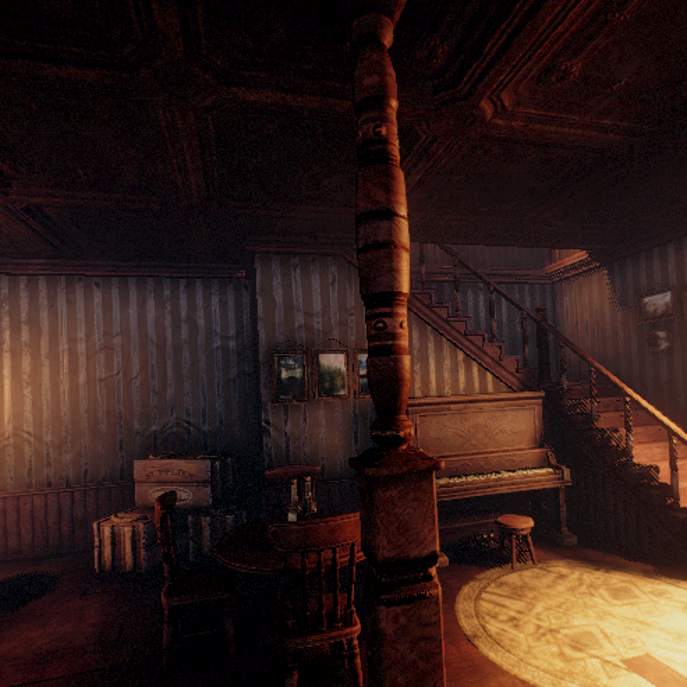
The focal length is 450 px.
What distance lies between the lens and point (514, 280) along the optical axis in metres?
7.91

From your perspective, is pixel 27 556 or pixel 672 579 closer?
pixel 672 579

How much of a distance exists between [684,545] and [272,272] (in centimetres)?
546

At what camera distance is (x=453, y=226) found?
5.61 m

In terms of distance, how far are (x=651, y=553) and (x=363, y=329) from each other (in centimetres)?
422

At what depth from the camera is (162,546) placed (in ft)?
10.6

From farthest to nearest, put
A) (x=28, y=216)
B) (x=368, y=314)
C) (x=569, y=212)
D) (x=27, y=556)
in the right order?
(x=27, y=556) > (x=569, y=212) > (x=28, y=216) > (x=368, y=314)

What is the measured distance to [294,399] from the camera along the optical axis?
18.4 feet

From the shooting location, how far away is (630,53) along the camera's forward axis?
280cm

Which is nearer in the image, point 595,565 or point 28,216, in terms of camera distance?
point 595,565

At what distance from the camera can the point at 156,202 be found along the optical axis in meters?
4.66

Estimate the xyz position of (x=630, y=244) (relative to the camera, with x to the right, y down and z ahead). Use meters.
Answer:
(4.16, -1.41, 6.41)

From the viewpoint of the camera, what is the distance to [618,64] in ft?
9.47

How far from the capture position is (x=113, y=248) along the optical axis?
5.98 metres

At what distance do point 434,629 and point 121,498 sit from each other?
559cm

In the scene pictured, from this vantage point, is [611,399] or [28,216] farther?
[611,399]

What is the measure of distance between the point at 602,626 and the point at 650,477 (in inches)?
88.5

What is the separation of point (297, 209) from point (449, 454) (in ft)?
11.0

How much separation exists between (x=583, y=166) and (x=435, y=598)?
4.02 m

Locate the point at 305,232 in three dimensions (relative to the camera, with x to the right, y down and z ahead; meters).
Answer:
(-0.45, -1.34, 5.62)

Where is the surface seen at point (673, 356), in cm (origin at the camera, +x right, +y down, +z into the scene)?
(444, 18, 580)

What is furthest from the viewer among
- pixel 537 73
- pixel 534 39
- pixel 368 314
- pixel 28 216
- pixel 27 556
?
pixel 27 556

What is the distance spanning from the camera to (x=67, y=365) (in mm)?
6274
